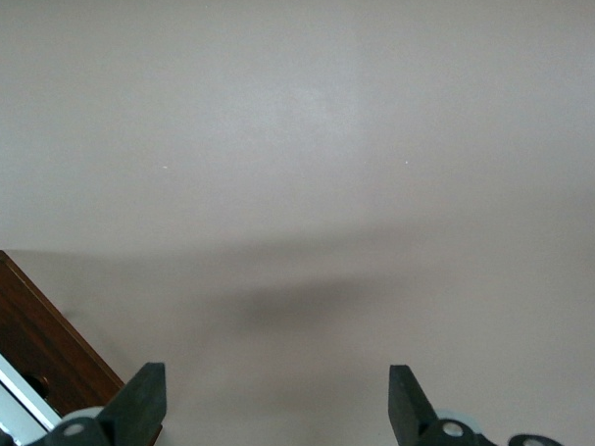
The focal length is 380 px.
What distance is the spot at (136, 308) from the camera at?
0.572 m.
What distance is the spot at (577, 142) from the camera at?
0.536 m.
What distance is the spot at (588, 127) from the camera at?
0.533 m.
